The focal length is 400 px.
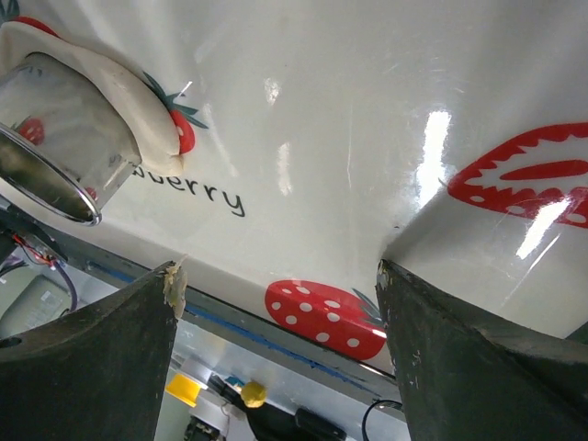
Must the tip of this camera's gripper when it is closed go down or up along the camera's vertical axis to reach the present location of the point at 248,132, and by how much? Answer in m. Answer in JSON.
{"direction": "up", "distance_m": 0.046}

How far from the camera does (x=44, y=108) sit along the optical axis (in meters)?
0.129

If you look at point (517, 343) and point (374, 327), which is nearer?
point (517, 343)

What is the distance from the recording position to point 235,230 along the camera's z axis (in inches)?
7.46

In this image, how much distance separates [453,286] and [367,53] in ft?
0.297

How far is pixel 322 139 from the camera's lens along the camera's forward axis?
0.369 feet

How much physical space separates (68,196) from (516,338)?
17.0cm

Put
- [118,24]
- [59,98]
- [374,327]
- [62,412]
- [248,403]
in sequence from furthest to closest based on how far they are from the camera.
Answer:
[248,403], [374,327], [59,98], [118,24], [62,412]

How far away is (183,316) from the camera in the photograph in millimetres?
420

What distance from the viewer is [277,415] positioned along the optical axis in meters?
0.833

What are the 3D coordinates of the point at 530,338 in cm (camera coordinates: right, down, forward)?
(4.5, 2.3, 7.7)

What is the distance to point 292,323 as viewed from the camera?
0.765 feet

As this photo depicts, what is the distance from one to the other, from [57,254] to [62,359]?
0.451 m

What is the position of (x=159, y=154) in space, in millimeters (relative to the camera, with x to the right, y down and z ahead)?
(-52, -25, 150)

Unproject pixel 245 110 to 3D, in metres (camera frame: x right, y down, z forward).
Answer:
(-0.015, -0.033, 0.118)

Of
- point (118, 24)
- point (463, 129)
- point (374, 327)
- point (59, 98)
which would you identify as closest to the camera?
point (463, 129)

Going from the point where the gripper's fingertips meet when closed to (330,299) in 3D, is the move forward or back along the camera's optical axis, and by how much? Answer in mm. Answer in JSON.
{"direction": "forward", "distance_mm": 54}

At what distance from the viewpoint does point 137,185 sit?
7.89 inches

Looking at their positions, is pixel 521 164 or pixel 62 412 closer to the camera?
pixel 62 412

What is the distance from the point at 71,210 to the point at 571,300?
7.27 inches

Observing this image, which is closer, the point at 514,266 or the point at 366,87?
the point at 366,87

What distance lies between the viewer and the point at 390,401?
0.951 ft

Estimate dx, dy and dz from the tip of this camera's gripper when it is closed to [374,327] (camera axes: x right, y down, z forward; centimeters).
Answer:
(4.7, 3.7, 5.3)

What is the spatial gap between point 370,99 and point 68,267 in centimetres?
55.3

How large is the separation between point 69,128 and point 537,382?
5.73 inches

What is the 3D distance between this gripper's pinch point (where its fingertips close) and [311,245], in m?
0.023

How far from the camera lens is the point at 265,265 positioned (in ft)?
0.681
